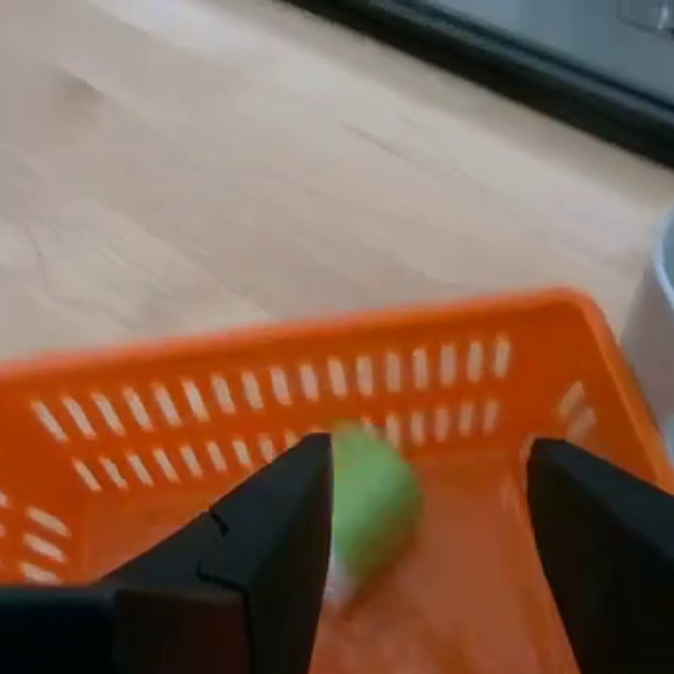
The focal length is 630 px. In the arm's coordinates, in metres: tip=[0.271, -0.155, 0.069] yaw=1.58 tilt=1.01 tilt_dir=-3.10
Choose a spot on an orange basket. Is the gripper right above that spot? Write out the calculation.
Orange basket: pixel (76, 450)
Spot straight below the gripper: (425, 582)
Offset right in the picture: about -0.088 m
Offset up in the picture: about 0.025 m
Picture right, in the arm's axes = (cos(yaw), sin(yaw)) = (cos(1.58), sin(1.58)) = (-0.009, 1.000)
Picture up, in the arm's axes = (-sin(yaw), cos(yaw)) = (-1.000, -0.009)
Move = offset right * picture right + offset up * picture up = -0.088 * (-0.009, 1.000) + 0.025 * (-1.000, -0.009) = (-0.024, -0.088) m
New position = tip + move = (0.271, -0.155) + (-0.024, -0.088) = (0.247, -0.243) m
Length of the move = sqrt((-0.024)^2 + (-0.088)^2) = 0.091 m
Lined up (within 0.02 m)? 0.091 >= 0.02, so no
